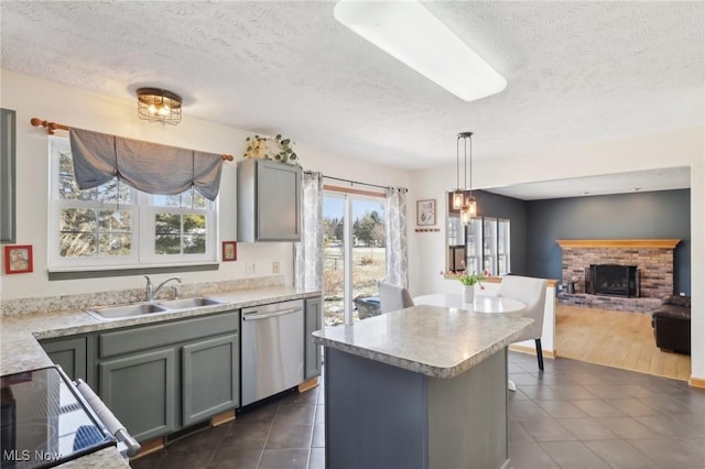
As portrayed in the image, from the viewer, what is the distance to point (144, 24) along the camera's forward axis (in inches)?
69.4

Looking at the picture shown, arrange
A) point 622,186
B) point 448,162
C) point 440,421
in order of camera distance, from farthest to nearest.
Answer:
point 622,186
point 448,162
point 440,421

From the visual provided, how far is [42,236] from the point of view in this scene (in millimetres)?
2357

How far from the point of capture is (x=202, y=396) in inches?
98.9

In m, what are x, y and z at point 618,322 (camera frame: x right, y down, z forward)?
(4.42, 1.46, 6.10)

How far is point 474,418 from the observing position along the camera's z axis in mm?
1699

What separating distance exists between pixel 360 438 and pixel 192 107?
8.50ft

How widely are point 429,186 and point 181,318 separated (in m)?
3.86

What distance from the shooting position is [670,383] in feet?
11.0

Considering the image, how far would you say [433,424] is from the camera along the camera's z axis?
4.74ft

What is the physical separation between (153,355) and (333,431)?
127cm

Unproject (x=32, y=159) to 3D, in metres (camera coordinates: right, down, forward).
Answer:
(-2.02, -0.48, 2.32)

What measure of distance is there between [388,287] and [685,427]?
2.32 metres

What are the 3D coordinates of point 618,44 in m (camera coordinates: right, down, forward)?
(1.41, -1.00, 1.94)

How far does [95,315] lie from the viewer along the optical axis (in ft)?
7.39

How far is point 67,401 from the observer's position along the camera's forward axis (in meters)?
1.08

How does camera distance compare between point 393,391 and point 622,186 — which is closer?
point 393,391

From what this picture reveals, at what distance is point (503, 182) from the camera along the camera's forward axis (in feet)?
14.9

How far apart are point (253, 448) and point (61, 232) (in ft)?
6.33

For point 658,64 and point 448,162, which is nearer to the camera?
point 658,64

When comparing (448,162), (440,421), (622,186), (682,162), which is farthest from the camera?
(622,186)

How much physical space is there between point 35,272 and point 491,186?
4541mm

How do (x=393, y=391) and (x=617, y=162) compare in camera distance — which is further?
(x=617, y=162)
